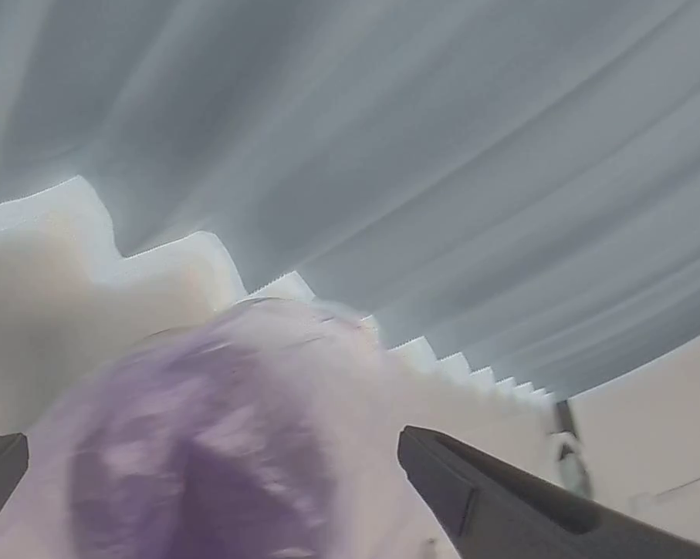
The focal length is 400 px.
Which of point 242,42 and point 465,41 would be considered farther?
point 465,41

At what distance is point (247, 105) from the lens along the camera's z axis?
0.315 m

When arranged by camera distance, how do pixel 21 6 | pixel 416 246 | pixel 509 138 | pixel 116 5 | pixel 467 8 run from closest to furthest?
pixel 21 6
pixel 116 5
pixel 467 8
pixel 509 138
pixel 416 246

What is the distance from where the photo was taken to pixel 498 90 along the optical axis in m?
0.393

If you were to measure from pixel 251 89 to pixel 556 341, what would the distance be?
1.075 m

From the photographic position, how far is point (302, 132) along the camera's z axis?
1.506 ft

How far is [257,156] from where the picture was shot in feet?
1.454

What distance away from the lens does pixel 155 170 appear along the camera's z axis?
1.253 ft

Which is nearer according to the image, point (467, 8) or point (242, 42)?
point (242, 42)

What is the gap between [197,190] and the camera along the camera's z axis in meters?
0.392

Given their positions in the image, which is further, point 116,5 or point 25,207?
point 25,207

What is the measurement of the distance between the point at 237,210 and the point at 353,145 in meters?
0.193

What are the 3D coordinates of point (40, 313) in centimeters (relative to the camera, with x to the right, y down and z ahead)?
(-34.5, 4.7, 36.3)

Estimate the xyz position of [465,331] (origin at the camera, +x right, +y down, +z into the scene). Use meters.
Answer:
(0.270, 0.120, 0.965)

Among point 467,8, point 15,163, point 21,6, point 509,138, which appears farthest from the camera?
point 509,138

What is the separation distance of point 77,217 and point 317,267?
400 millimetres

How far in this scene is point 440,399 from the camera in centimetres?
101.8

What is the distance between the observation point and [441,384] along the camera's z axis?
105.3 cm

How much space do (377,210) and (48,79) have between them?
380 mm

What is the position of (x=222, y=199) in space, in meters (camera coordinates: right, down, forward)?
(-0.164, -0.106, 0.501)

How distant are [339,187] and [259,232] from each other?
0.466ft

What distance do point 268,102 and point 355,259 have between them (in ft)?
1.265

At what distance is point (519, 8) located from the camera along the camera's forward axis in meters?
0.350
